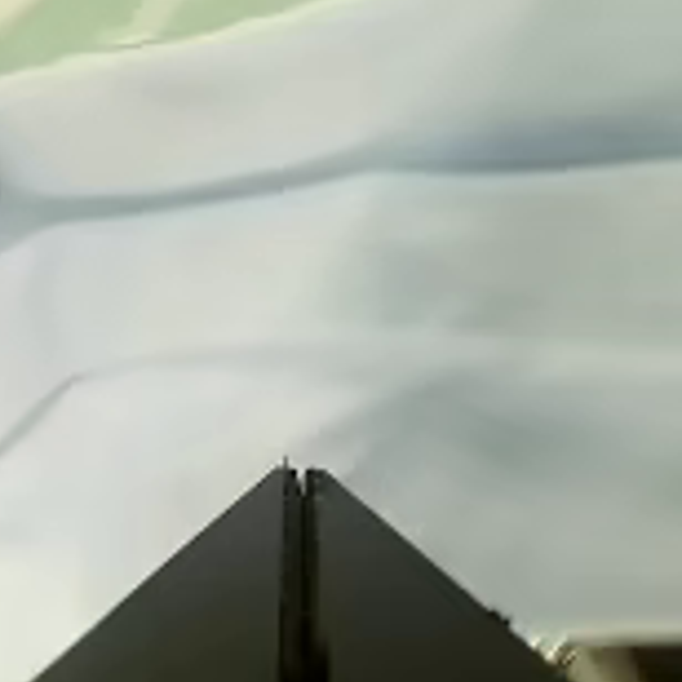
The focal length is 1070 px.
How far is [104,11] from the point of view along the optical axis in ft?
0.82

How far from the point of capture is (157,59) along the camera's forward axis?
0.863 feet

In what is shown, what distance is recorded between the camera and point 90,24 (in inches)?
9.81

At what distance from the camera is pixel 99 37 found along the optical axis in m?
0.25
